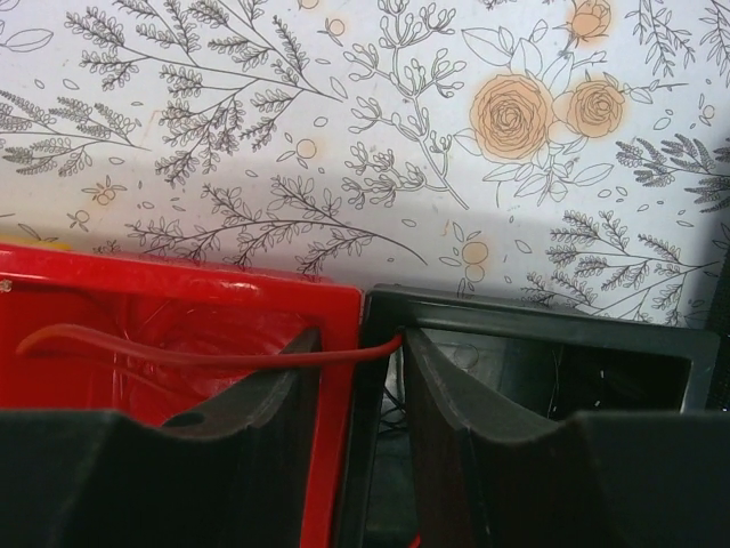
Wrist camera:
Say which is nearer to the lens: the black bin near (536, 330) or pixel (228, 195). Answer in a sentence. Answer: The closer one is the black bin near (536, 330).
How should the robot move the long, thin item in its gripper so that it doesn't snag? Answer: Lift it clear of the container rims and move it slowly, keeping its loose end from catching.
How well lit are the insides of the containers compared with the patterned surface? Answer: Darker and more shadowed.
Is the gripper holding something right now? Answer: Yes, a thin, flexible strand is held between its fingers.
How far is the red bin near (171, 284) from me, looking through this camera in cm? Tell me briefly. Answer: Maybe 14.1 cm.
